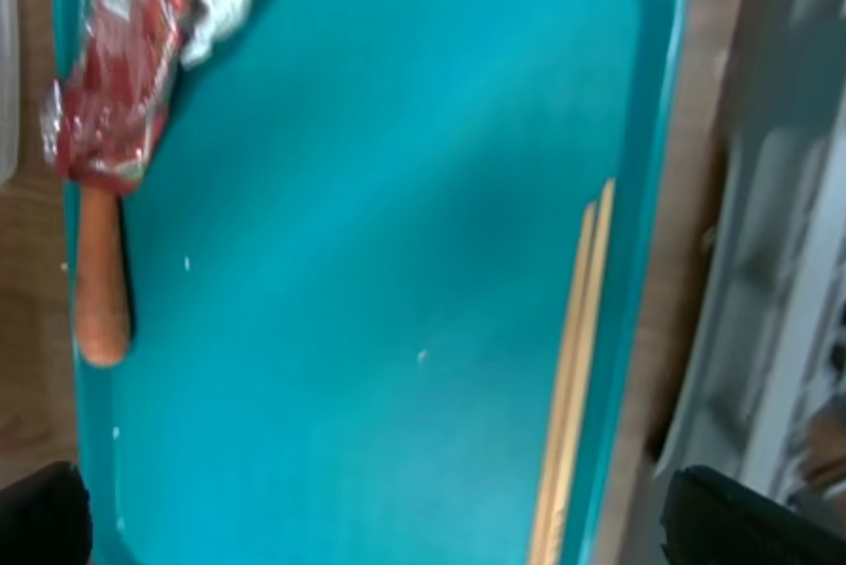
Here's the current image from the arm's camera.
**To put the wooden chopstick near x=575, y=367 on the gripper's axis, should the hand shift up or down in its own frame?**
Down

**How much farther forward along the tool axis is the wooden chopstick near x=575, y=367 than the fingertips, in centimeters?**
Approx. 18.1 centimeters

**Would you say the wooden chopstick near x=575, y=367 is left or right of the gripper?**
Right

